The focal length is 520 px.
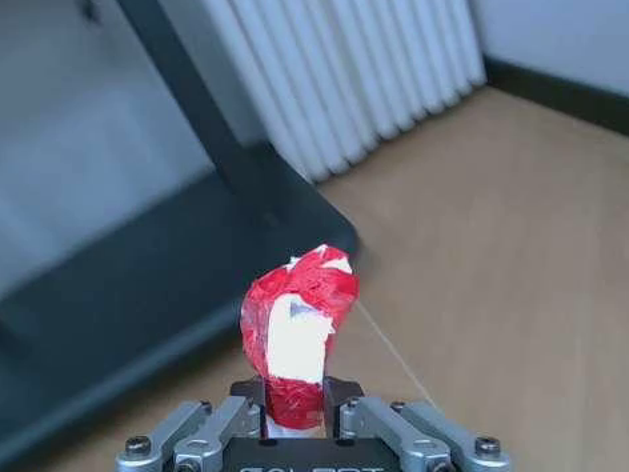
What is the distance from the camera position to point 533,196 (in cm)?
72.9

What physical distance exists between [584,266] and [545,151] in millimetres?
242

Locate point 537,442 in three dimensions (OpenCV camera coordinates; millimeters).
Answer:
(202, 187, 476)

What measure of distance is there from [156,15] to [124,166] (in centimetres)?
39.2

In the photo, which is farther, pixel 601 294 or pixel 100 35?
pixel 100 35

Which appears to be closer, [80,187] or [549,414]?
[549,414]

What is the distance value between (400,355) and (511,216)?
253 millimetres

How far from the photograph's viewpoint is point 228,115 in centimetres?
92.4

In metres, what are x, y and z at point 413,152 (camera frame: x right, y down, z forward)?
(0.168, -0.142, 0.923)

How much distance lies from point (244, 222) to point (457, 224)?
12.06 inches

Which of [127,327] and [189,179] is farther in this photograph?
[189,179]

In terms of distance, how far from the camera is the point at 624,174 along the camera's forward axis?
0.697m

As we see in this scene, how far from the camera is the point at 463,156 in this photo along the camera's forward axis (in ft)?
2.818

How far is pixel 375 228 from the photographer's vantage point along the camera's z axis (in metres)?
0.804

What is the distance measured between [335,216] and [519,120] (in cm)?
37.7

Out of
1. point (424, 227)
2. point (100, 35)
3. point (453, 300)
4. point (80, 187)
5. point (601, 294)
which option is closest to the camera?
point (601, 294)

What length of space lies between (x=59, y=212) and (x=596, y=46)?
896mm

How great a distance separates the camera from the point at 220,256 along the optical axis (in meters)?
0.743

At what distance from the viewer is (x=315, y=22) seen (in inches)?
31.86

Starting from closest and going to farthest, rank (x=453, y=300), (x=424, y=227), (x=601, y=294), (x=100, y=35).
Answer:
(x=601, y=294)
(x=453, y=300)
(x=424, y=227)
(x=100, y=35)

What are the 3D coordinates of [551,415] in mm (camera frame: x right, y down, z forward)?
(219, 167, 490)

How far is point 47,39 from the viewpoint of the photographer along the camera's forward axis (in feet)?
2.685

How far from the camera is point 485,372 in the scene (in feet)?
1.800
